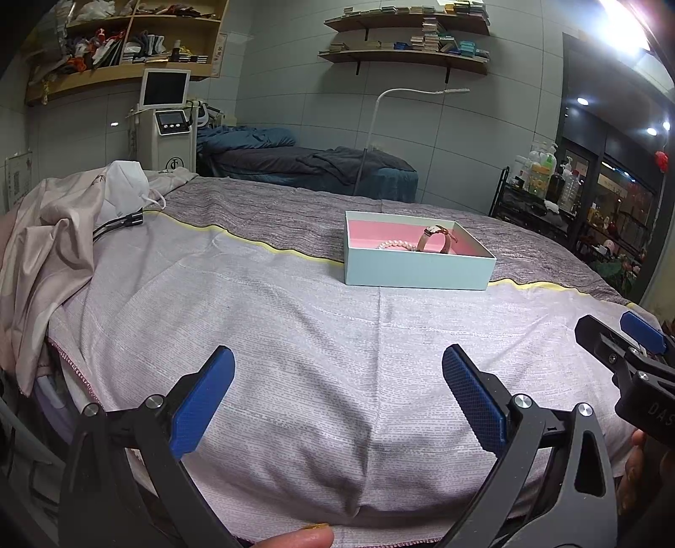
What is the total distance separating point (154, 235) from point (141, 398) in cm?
29.7

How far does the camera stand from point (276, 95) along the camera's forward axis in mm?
2017

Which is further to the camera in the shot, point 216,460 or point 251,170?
point 251,170

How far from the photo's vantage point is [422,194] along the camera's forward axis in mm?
1582

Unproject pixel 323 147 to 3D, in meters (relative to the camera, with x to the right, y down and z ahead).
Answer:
(-0.104, -0.997, 1.914)

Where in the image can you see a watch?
(436, 238)

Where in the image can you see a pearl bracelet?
(396,244)

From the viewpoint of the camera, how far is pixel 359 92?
1.56m

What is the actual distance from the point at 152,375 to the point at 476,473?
0.24 meters

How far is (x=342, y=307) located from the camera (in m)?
0.27

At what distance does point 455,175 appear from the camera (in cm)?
140.1

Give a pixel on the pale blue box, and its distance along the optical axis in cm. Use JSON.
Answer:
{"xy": [417, 270], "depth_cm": 30.1}

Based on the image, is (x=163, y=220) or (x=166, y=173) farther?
(x=166, y=173)

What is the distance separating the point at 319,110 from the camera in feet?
5.96

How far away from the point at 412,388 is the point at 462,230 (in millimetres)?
305

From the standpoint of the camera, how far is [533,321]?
24.8cm

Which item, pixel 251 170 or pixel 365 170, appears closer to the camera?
pixel 365 170

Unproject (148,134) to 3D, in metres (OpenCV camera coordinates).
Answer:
(-1.073, -0.787, 1.032)

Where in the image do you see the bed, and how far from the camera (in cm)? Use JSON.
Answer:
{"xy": [295, 337], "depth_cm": 21.2}

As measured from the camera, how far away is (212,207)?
1.479 feet

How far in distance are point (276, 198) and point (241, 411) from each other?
1.684 ft
